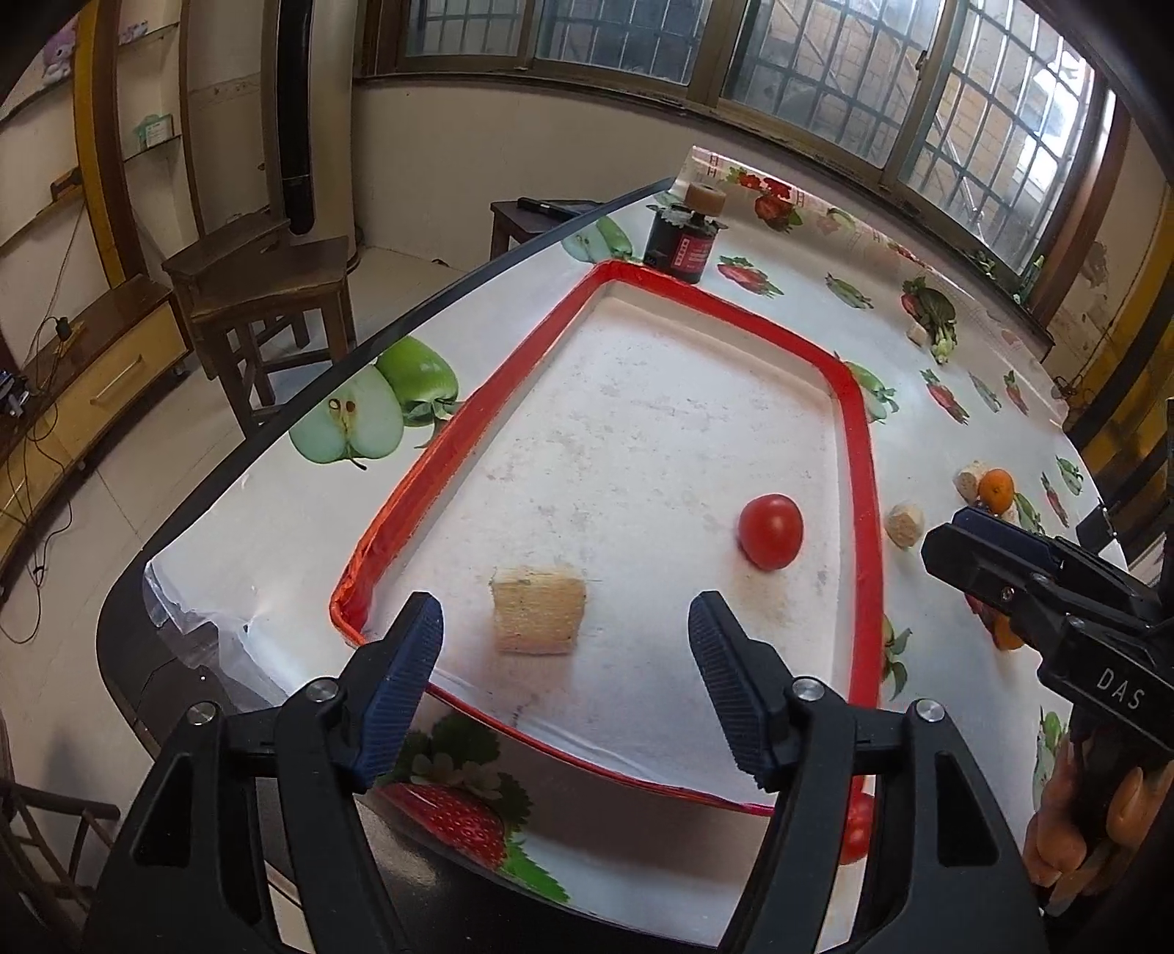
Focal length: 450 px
Someone directly in front of the camera, looking back at it, wants to face the smooth round tomato at (772,521). Should they turn left or right? Answer: left
If the photo is rotated 180 degrees, on which side of the smooth round tomato at (772,521) does the rough beige chunk at (536,604) appear, left or right? Answer: right
